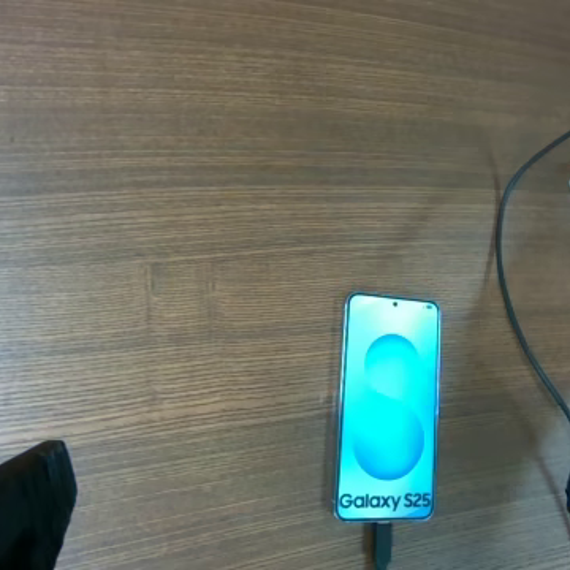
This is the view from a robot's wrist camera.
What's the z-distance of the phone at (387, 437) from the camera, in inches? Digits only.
13.3
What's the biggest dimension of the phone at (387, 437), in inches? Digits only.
5.7
